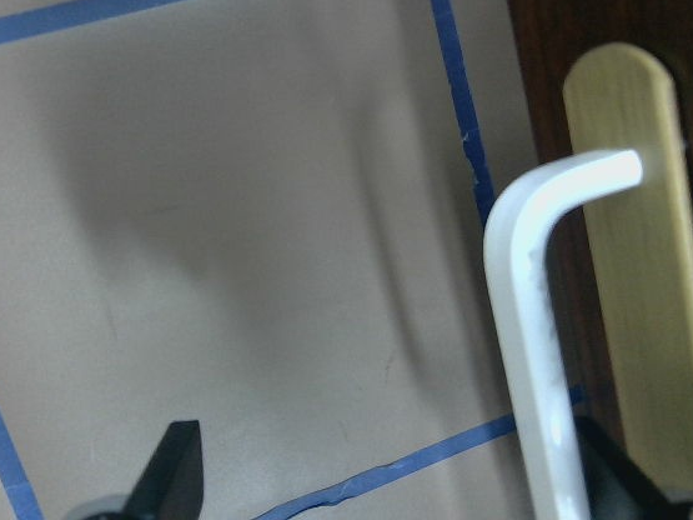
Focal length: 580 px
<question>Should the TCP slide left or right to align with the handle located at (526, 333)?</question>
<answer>right</answer>
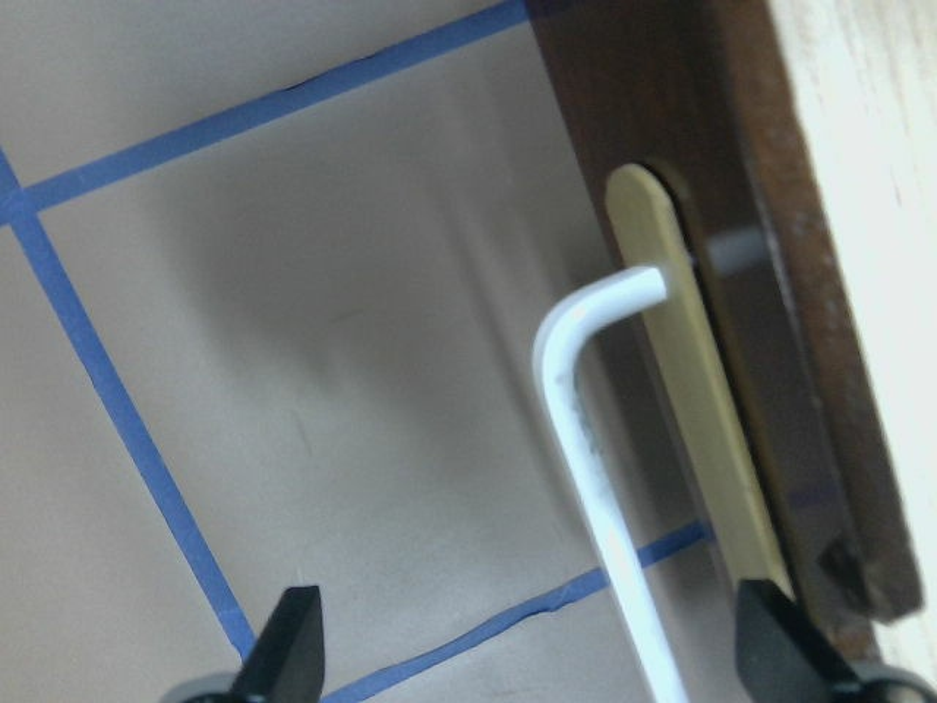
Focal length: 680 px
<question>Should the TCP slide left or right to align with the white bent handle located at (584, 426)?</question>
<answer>right</answer>
